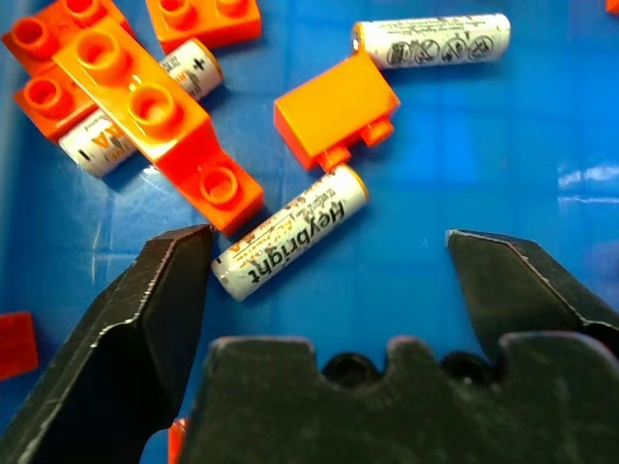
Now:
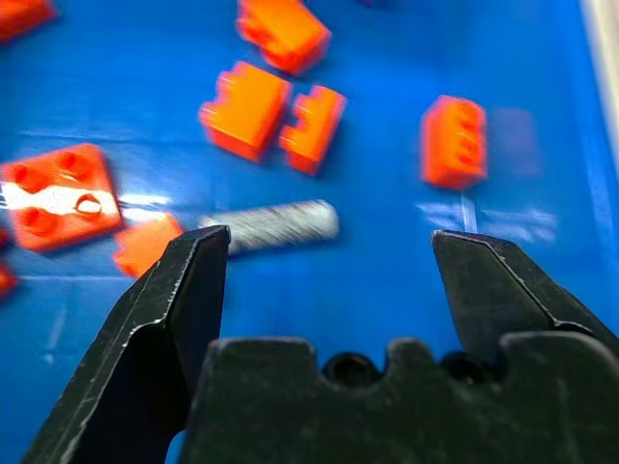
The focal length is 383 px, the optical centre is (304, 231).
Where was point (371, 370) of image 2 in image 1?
on the gripper
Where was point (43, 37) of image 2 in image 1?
out of view
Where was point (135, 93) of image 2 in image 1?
out of view
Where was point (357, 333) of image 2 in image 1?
[529, 164]
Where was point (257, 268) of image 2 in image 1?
[414, 85]
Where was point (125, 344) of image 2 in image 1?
on the gripper
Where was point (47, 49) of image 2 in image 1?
out of view
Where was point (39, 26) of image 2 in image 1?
out of view
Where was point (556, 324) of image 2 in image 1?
on the gripper
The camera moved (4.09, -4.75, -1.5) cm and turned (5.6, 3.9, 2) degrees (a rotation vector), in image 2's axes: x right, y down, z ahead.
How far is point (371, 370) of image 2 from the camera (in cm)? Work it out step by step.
Match in image 1: it moves with the camera, so can't triangulate
Estimated depth ~ 5.5 cm
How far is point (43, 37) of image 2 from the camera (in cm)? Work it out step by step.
Match in image 1: out of view, so can't triangulate
Estimated depth ~ 14.8 cm
